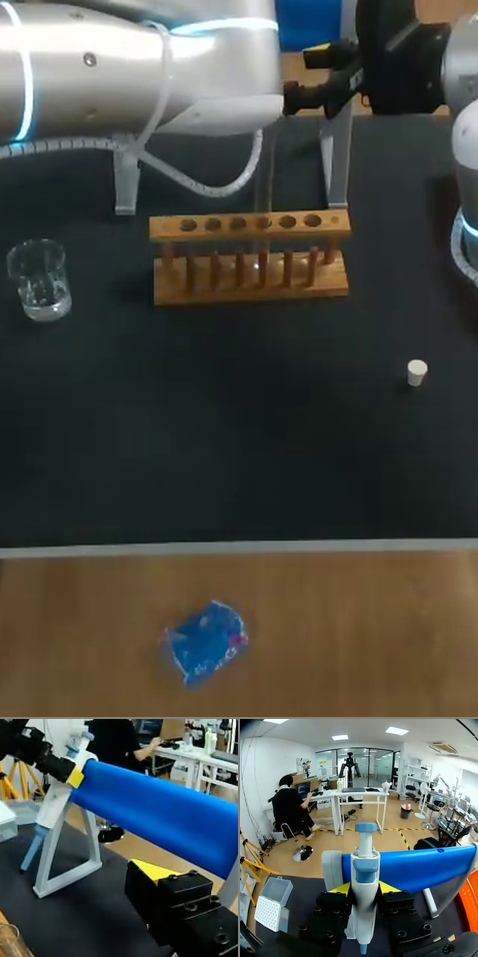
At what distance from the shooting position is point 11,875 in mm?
445

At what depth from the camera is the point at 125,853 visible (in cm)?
174.6

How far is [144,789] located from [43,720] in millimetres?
2550

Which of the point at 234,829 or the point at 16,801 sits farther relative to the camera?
the point at 16,801

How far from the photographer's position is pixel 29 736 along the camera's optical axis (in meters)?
0.185

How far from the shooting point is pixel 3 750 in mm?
177

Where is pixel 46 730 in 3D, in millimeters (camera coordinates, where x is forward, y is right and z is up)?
(2301, -842, 1300)

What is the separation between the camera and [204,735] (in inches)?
137.01

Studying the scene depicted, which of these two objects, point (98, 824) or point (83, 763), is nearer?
point (83, 763)

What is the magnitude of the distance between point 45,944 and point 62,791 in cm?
25.6

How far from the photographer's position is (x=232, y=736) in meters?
2.459

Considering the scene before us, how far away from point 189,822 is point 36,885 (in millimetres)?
312

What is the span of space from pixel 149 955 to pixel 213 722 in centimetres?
534.9

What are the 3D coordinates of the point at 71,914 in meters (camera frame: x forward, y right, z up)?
(0.388, -0.079, -0.146)

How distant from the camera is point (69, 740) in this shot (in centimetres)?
261.7

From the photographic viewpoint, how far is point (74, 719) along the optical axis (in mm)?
2542

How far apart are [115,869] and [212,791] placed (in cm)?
283.0

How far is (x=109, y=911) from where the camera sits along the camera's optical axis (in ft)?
1.329

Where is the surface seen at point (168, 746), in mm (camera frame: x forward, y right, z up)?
(1712, 457, 735)

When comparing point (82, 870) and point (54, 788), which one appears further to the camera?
point (82, 870)

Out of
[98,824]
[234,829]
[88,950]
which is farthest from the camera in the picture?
[98,824]

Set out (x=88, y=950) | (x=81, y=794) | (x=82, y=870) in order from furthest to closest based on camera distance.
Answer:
(x=82, y=870), (x=88, y=950), (x=81, y=794)

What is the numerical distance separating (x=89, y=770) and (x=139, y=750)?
1.386 m
